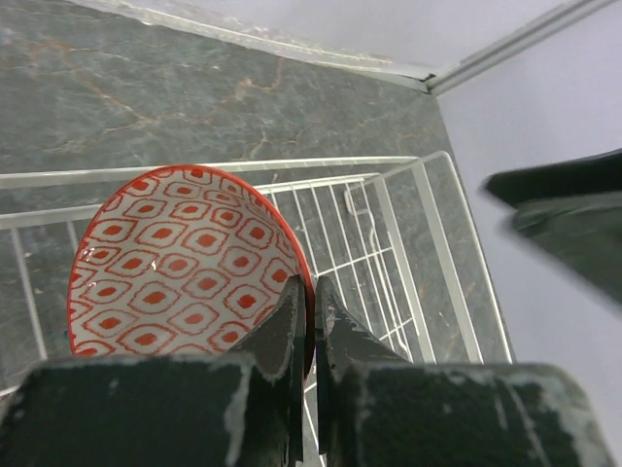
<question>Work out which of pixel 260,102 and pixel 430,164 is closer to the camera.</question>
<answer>Pixel 260,102.</answer>
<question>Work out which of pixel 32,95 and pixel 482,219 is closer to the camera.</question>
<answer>Pixel 32,95.</answer>
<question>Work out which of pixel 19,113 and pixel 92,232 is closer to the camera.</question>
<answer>Pixel 92,232.</answer>
